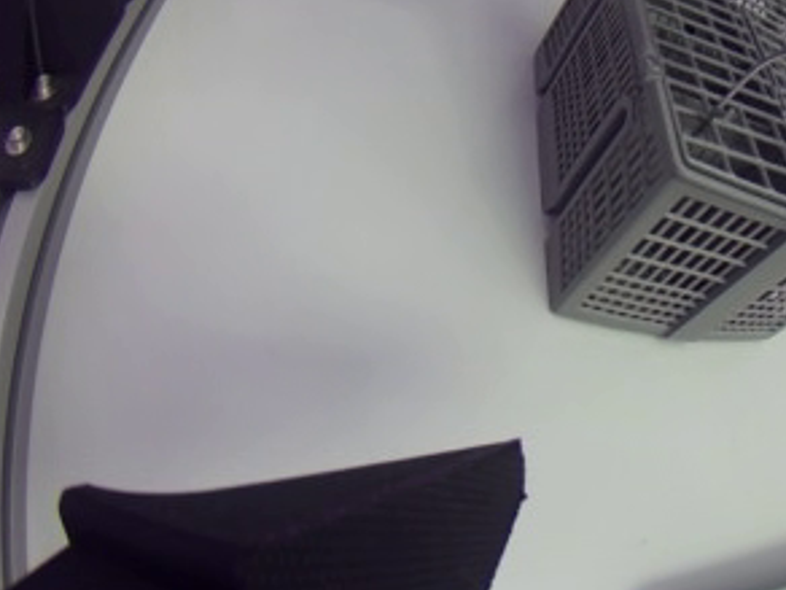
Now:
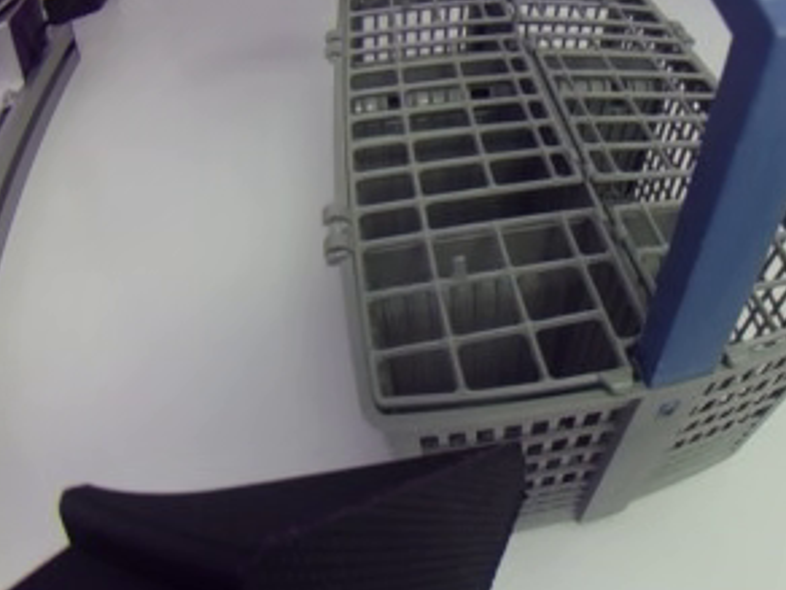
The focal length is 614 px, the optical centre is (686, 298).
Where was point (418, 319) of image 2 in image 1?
[694, 140]
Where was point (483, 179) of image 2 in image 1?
[726, 76]
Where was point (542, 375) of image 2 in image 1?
[768, 187]
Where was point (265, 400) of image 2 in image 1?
[437, 180]
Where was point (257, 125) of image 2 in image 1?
out of view
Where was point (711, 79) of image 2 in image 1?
out of view
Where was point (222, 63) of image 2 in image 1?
out of view
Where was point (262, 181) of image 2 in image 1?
[448, 22]
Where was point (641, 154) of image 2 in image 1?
out of view
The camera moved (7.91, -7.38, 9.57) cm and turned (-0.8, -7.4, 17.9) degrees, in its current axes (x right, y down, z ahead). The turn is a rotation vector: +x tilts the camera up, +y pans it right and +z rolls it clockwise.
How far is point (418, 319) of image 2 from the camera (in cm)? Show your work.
In image 1: (694, 140)
Lens distortion: too large to triangulate
Depth ≈ 14.0 cm
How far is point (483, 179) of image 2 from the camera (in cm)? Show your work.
In image 1: (726, 76)
Lens distortion: too large to triangulate
Depth ≈ 17.6 cm
